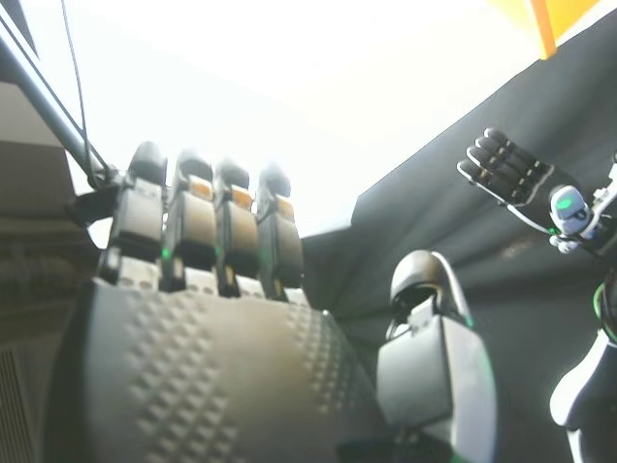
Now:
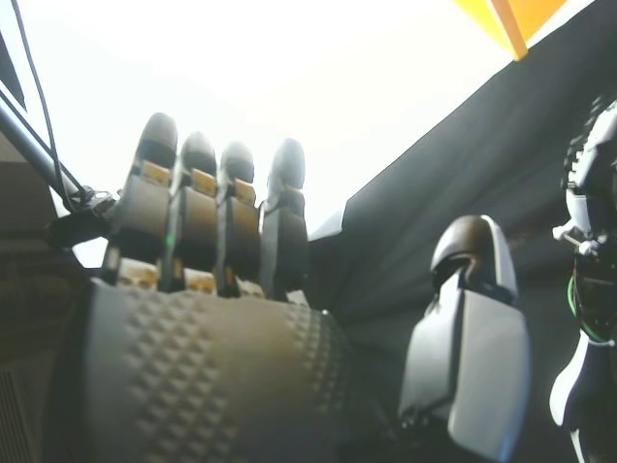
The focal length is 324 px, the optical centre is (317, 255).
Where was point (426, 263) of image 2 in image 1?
hidden
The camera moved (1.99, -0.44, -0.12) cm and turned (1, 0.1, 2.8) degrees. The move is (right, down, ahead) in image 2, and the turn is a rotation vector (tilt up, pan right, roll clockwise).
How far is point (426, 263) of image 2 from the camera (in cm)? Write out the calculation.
In image 1: hidden, so can't triangulate
Depth ~ 77.8 cm
